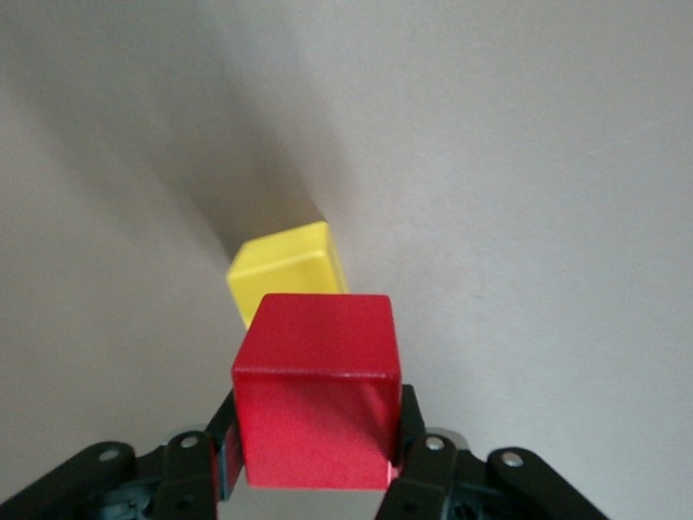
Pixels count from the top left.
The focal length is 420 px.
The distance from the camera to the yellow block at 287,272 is 186 millimetres.
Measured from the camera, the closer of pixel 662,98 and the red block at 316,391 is the red block at 316,391.
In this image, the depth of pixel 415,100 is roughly 210 millimetres.
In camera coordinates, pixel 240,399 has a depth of 123 millimetres.
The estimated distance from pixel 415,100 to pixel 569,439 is 253 millimetres.
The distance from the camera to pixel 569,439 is 293 millimetres.
